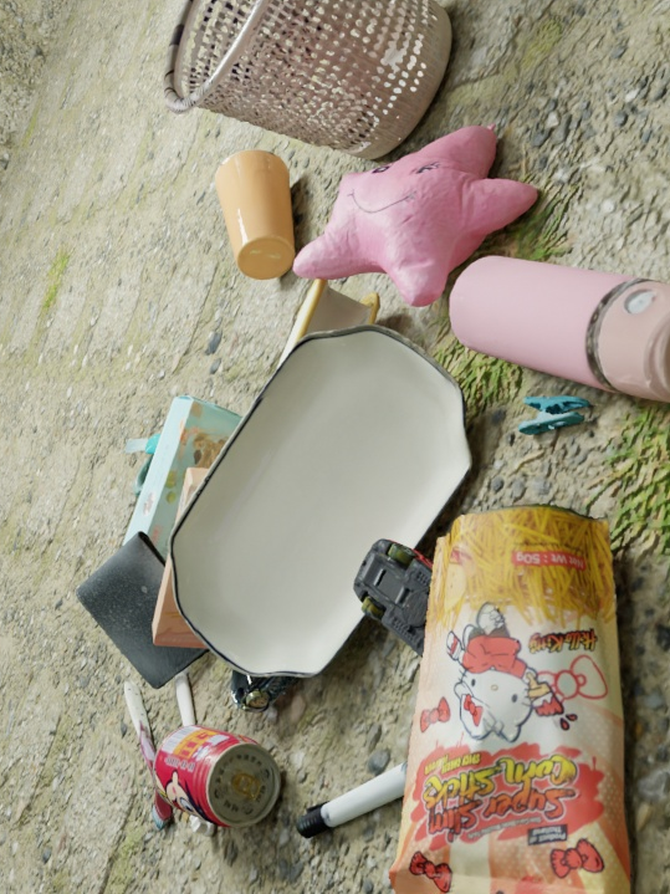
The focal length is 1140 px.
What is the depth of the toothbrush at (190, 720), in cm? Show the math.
Edge pixels: (178, 674), (203, 835)
Real size across the view ≈ 13.8 cm
Apparent size = √((203 - 178)² + (835 - 674)²) = 163 px
Depth = focal length × real size / apparent size = 1140 × 13.8 / 163 = 96.5 cm
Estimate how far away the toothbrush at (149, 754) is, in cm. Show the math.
Edge pixels: (130, 681), (165, 828)
Real size across the view ≈ 13.7 cm
Apparent size = √((165 - 130)² + (828 - 681)²) = 151 px
Depth = focal length × real size / apparent size = 1140 × 13.7 / 151 = 103.4 cm
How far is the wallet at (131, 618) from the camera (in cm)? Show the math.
Edge pixels: (108, 558), (191, 664)
Real size across the view ≈ 12.0 cm
Apparent size = √((191 - 108)² + (664 - 558)²) = 135 px
Depth = focal length × real size / apparent size = 1140 × 12.0 / 135 = 101.3 cm
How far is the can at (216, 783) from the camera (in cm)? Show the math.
Edge pixels: (153, 776), (281, 776)
Real size across the view ≈ 9.6 cm
Apparent size = 281 - 153 = 128 px
Depth = focal length × real size / apparent size = 1140 × 9.6 / 128 = 85.5 cm
